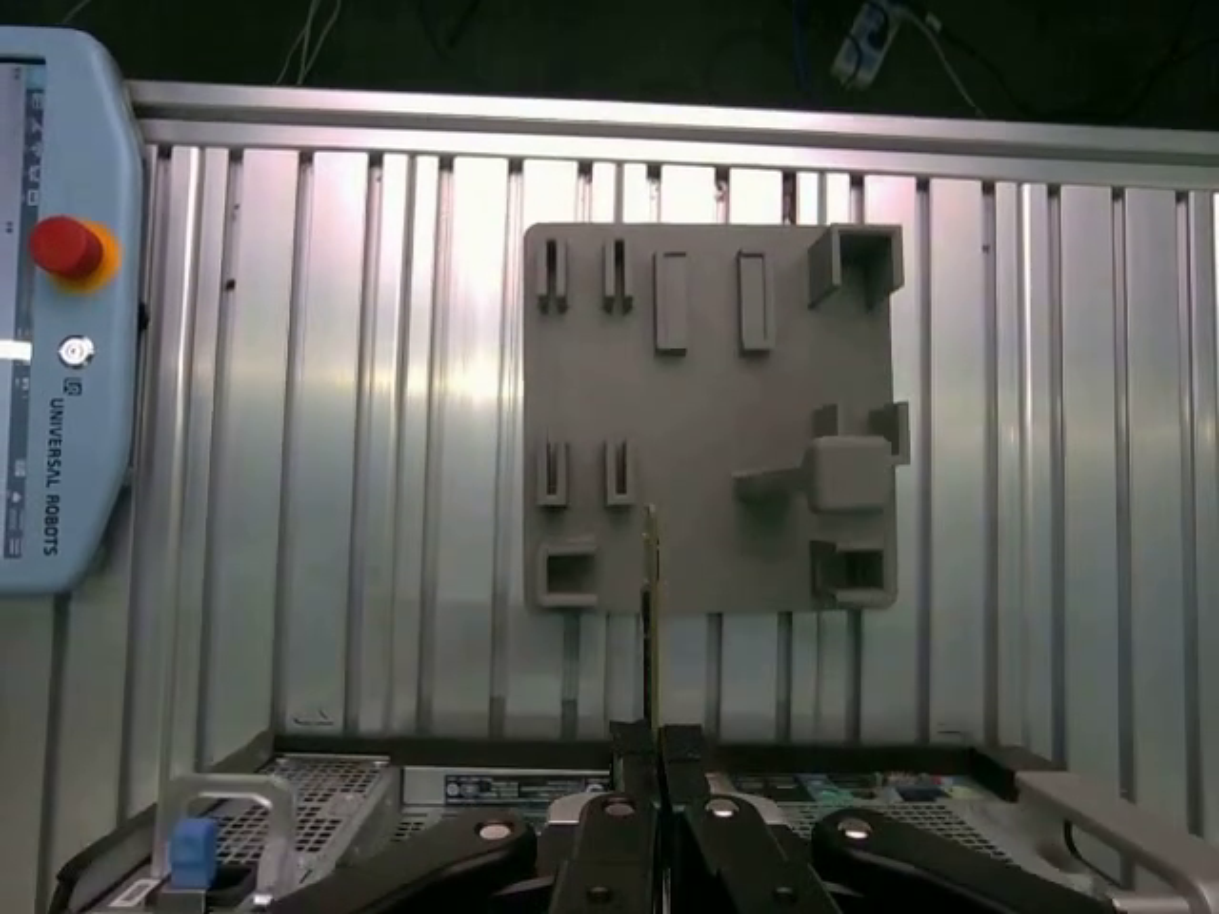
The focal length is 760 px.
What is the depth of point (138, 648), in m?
0.41
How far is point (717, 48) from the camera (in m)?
1.29
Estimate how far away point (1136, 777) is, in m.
0.42
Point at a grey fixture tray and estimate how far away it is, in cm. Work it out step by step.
Pixel: (709, 366)
Opposite edges: (716, 227), (716, 612)
Size in the image = 612 - 227 = 385 px
Actual size ≈ 21.6 cm
Distance = focal length · actual size / size in the image = 760 · 21.6 / 385 = 42.6 cm
